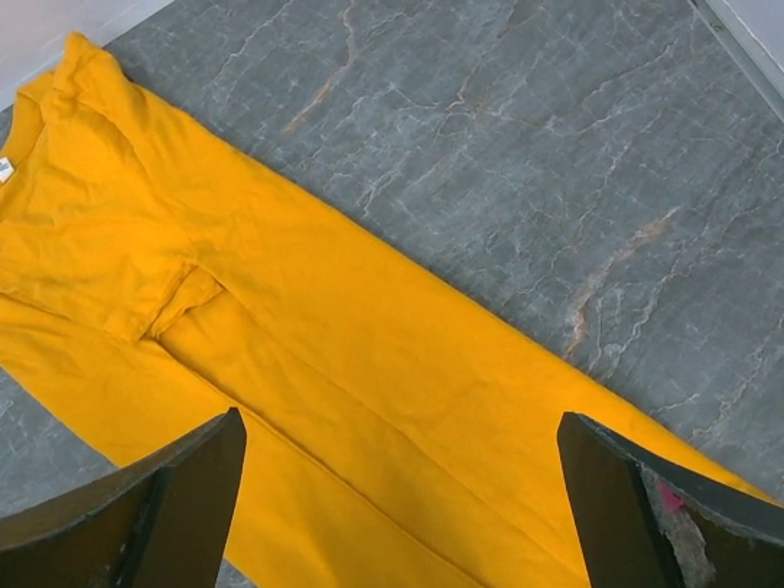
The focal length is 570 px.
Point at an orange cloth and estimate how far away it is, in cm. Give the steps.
Position in the image: (147, 278)
Opposite edges: (236, 512), (406, 259)
Span in the image = sqrt((406 - 236)^2 + (512 - 259)^2) = 305 px
Real span ≈ 20.6 cm
Depth = focal length * real span / span in the image = 570 * 20.6 / 305 = 38.5 cm
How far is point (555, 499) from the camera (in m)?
0.338
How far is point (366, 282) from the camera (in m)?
0.389
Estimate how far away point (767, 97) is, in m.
0.364
